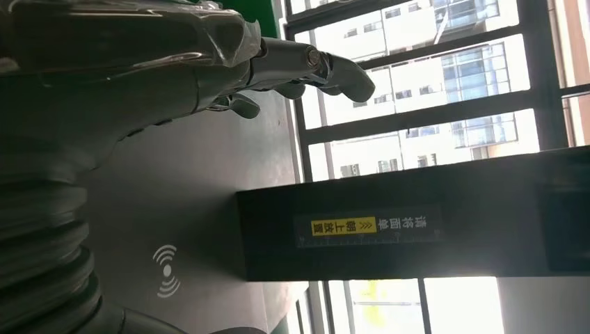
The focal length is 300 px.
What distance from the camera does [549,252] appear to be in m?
0.36

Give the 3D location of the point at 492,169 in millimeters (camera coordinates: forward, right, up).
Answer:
(372, 245, 1)

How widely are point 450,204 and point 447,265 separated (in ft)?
0.27

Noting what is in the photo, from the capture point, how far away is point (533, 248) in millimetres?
364

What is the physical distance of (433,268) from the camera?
39.9 cm

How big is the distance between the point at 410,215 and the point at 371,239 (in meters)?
0.07

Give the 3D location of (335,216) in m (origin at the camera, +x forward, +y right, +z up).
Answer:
(0.443, 0.057, -0.068)

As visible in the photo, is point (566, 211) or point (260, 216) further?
point (260, 216)

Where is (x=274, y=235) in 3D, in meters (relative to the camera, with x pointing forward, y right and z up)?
(0.476, -0.035, -0.104)

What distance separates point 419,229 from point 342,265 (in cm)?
12.0

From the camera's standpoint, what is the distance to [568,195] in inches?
13.90

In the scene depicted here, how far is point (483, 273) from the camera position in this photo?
380mm

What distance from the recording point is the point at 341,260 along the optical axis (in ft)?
1.44

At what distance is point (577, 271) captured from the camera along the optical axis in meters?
0.35

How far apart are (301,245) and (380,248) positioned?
117 millimetres

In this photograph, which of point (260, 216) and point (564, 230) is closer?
point (564, 230)

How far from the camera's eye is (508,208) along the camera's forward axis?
0.37 metres

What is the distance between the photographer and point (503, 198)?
37.2cm

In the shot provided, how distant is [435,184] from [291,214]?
210 millimetres

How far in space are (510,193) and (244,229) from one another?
15.02 inches
